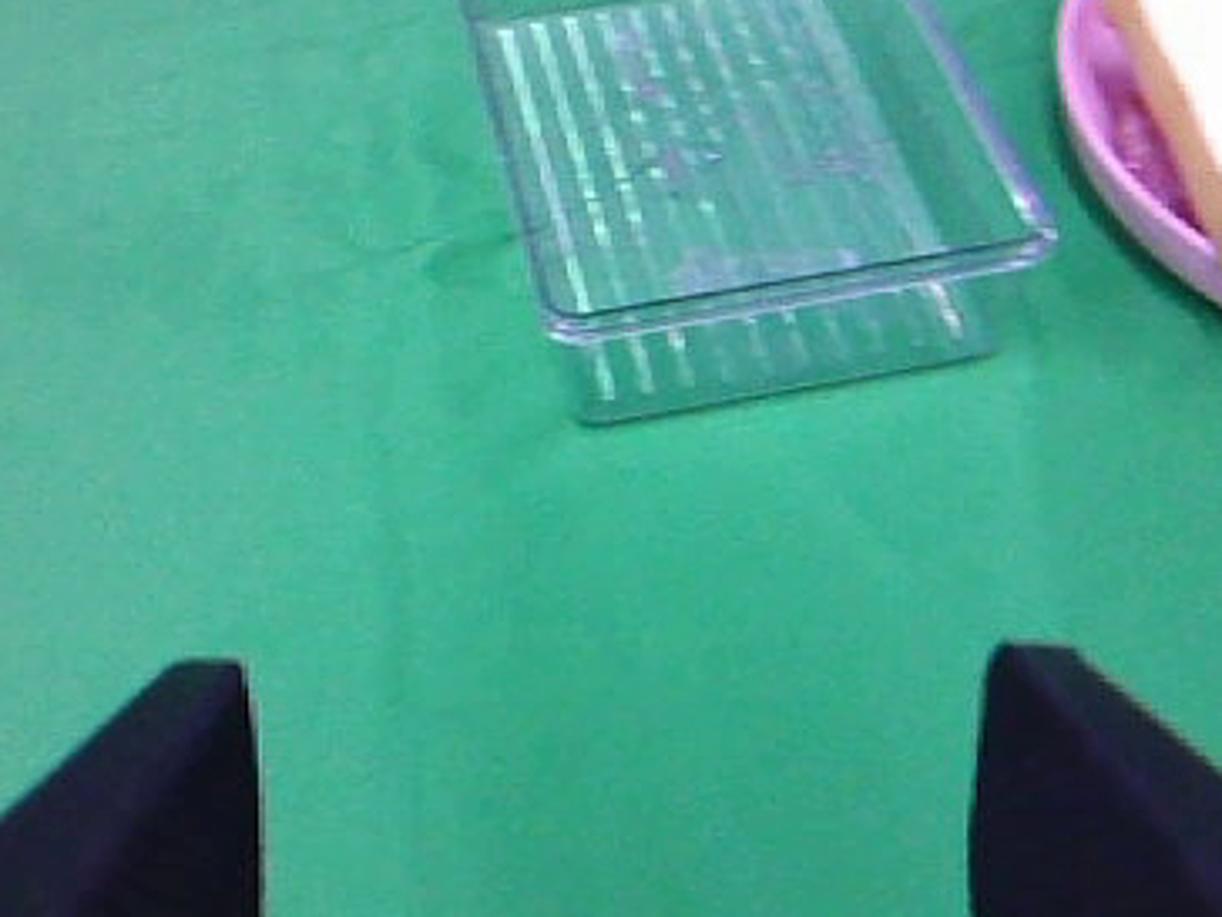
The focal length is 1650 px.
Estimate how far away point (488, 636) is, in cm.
40.2
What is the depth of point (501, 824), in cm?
37.2
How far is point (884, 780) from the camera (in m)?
0.377
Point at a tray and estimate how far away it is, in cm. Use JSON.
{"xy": [767, 179], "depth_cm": 50.1}
